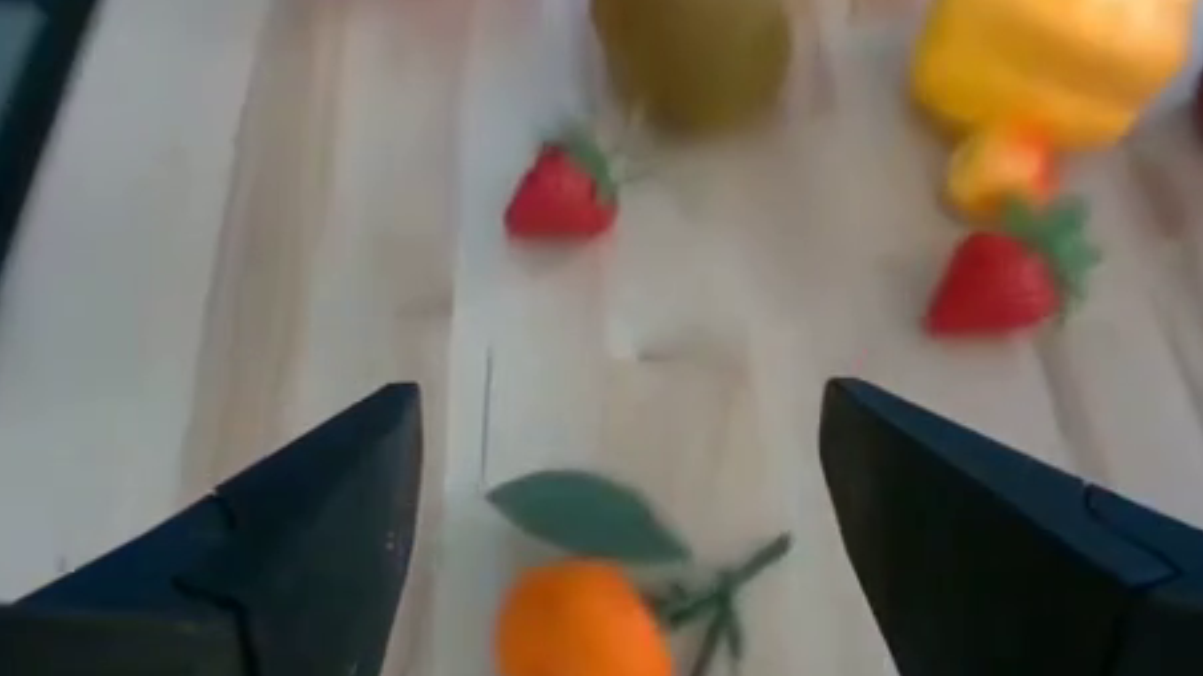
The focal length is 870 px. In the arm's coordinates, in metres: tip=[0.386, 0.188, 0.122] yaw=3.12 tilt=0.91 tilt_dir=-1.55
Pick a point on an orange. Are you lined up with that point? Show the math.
Orange: pixel (584, 658)
Spot straight below the gripper: (628, 589)
Offset right in the image ~ -0.010 m
Offset up in the image ~ -0.014 m
Image right, in the arm's axes = (cos(yaw), sin(yaw)) = (cos(3.12), sin(3.12)) = (-1.000, 0.022)
Image up, in the arm's axes = (-sin(yaw), cos(yaw)) = (-0.022, -1.000)
Move = offset right * image right + offset up * image up = -0.010 * (-1.000, 0.022) + (-0.014) * (-0.022, -1.000) = (0.010, 0.014) m
Target = tip + move = (0.386, 0.188) + (0.010, 0.014) = (0.396, 0.202) m
Length of the move = sqrt(0.010**2 + 0.014**2) = 0.017 m
Lined up (within 0.02 m)? 0.017 < 0.02, so yes
